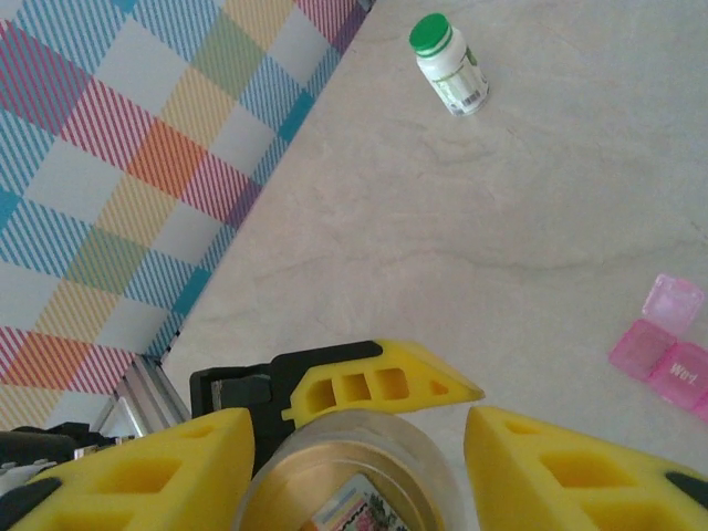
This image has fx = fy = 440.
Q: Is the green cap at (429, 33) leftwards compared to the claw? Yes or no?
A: no
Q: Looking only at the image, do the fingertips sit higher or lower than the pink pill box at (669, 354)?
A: lower
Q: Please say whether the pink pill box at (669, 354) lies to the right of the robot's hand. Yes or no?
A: yes
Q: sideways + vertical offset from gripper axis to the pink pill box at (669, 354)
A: 213 mm to the right, 108 mm down
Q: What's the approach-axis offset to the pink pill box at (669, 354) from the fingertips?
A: 166 mm
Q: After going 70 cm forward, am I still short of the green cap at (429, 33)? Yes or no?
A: no
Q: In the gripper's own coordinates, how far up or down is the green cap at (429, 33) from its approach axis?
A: 90 mm up
